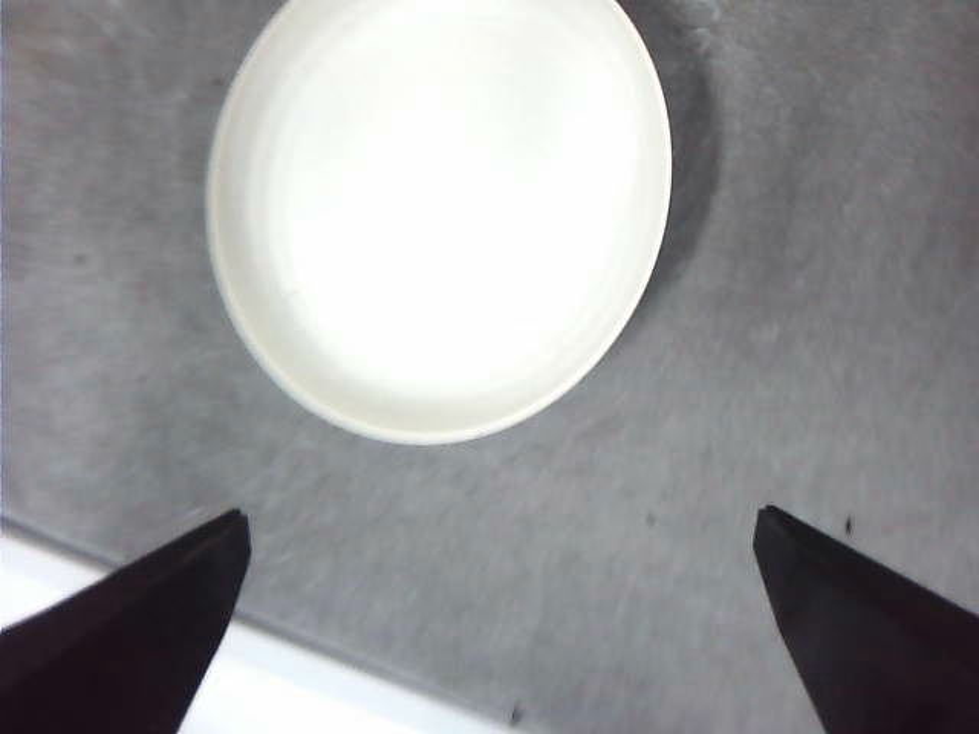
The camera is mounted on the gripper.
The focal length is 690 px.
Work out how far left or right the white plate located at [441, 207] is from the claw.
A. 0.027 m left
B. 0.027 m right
A
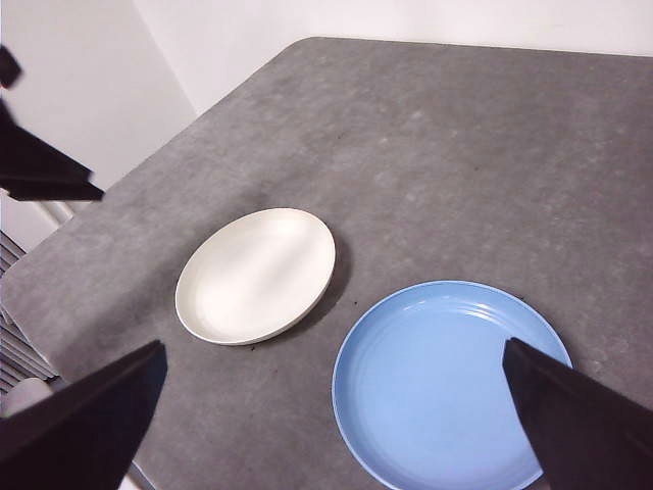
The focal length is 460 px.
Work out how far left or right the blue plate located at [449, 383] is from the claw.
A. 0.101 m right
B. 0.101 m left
A
